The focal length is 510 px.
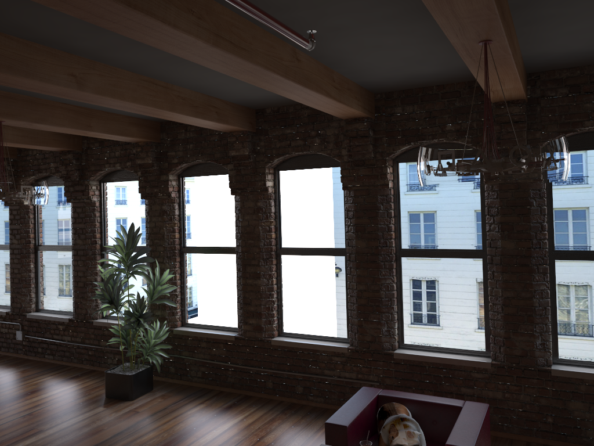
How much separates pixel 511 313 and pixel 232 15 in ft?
12.1

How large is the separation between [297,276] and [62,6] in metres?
4.29

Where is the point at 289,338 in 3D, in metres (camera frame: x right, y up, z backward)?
(-0.08, -1.63, -6.01)

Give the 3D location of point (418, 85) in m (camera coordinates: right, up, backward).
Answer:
(1.20, 1.13, -5.08)

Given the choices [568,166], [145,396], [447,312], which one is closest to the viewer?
[568,166]

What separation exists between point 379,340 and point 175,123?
366 centimetres

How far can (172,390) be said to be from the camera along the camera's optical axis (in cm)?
636

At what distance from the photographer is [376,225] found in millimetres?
5437

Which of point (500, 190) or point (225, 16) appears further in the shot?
point (500, 190)

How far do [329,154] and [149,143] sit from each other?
2445 mm

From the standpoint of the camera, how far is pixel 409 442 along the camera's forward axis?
11.8 feet

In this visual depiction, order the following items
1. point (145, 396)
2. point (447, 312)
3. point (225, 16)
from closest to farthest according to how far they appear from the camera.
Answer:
point (225, 16) < point (447, 312) < point (145, 396)

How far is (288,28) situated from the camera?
2.38 meters

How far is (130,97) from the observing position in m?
4.30

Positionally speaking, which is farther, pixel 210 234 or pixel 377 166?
pixel 210 234

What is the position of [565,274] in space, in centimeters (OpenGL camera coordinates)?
(249, -70, -478)

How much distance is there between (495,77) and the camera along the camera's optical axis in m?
3.77

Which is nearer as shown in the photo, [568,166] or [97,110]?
[568,166]

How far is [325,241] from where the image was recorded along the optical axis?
19.4 ft

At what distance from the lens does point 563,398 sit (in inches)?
182

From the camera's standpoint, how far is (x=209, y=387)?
6.38m

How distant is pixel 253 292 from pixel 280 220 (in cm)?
92

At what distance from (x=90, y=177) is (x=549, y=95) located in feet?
19.4
